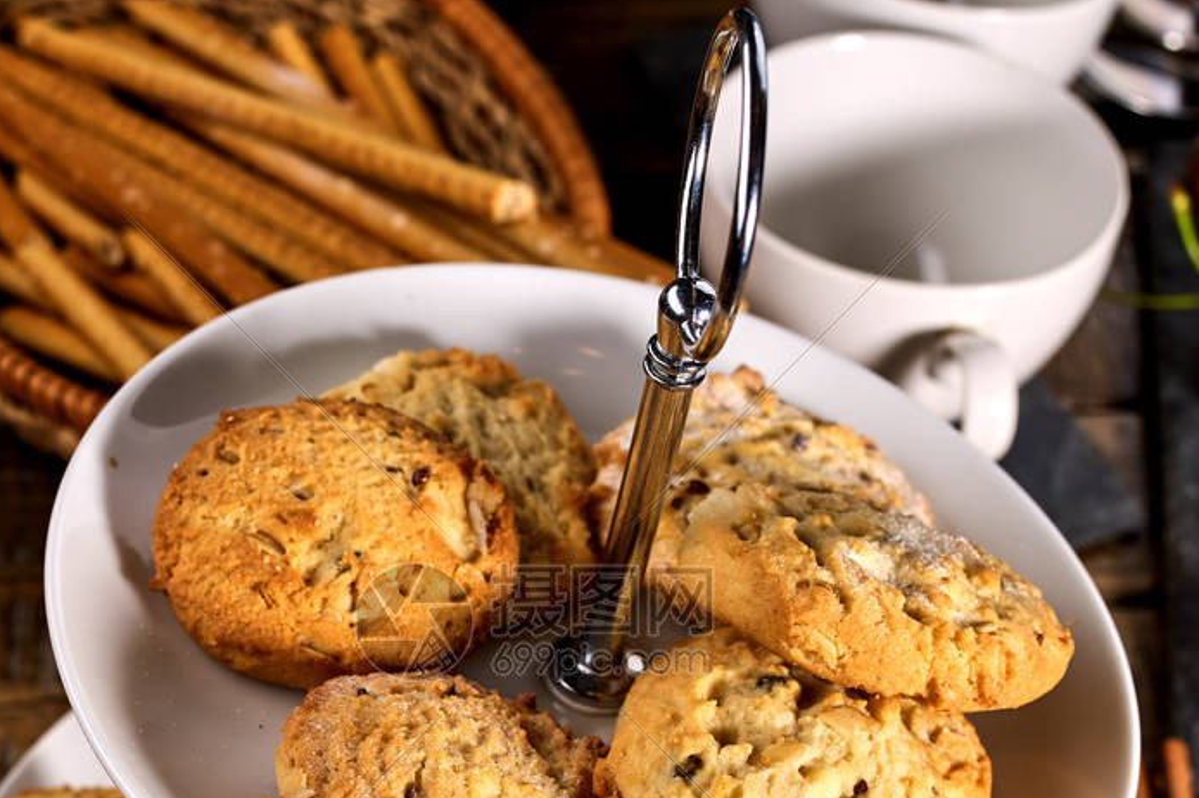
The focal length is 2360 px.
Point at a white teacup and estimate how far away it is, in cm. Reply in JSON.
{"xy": [925, 215], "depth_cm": 59.6}
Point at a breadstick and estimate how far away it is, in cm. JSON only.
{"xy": [291, 123], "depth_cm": 58.8}
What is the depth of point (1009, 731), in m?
0.44
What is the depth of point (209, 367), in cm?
45.2
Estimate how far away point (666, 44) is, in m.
0.69
